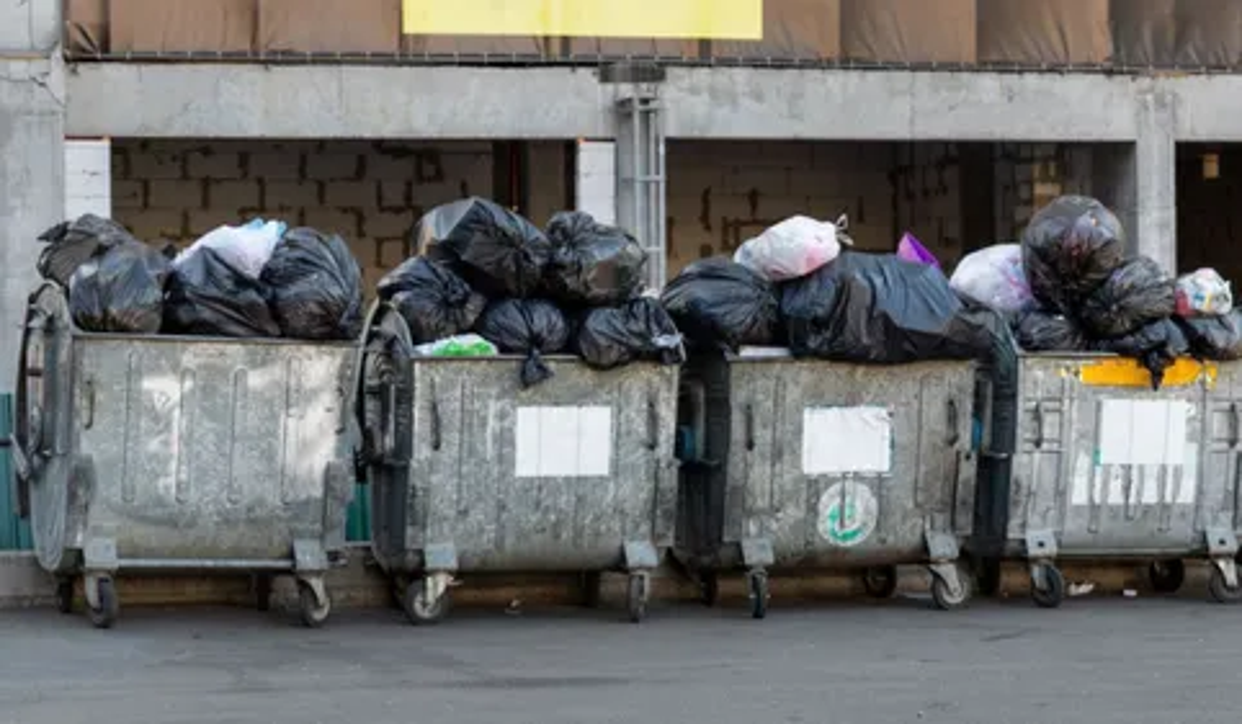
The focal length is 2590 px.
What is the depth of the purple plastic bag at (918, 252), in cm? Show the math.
Edges: (899, 240), (940, 267)
Physical size ≈ 24.1 cm
Size in pixels = √((940 − 899)² + (267 − 240)²) = 49 px
Depth = focal length × physical size ÷ size in pixels = 2590 × 24.1 ÷ 49 = 1273.9 cm
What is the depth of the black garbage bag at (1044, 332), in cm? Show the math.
Edges: (1012, 330), (1080, 330)
Physical size ≈ 32.0 cm
Size in pixels = 1080 − 1012 = 68 px
Depth = focal length × physical size ÷ size in pixels = 2590 × 32.0 ÷ 68 = 1218.8 cm
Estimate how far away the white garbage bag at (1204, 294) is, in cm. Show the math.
Edges: (1175, 292), (1232, 292)
Physical size ≈ 27.1 cm
Size in pixels = 1232 − 1175 = 57 px
Depth = focal length × physical size ÷ size in pixels = 2590 × 27.1 ÷ 57 = 1231.4 cm
